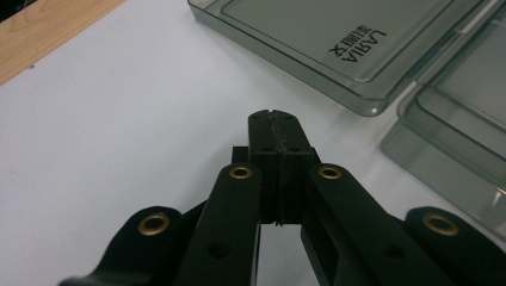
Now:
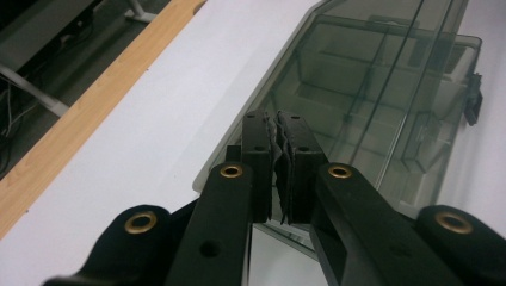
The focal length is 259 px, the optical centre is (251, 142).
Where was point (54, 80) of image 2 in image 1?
out of view
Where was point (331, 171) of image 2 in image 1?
on the gripper
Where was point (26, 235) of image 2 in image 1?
[26, 101]
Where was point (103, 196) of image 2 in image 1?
[155, 75]
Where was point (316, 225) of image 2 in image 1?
on the gripper
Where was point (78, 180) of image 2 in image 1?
[118, 43]
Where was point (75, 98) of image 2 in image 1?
out of view
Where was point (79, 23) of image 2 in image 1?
out of view
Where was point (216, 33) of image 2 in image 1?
out of view
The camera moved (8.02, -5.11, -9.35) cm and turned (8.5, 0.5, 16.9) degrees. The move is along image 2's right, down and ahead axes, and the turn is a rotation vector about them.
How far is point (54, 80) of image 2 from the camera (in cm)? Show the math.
In image 1: out of view, so can't triangulate
Depth ≈ 154.6 cm
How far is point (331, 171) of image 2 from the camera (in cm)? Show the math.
In image 1: it moves with the camera, so can't triangulate
Depth ≈ 7.8 cm
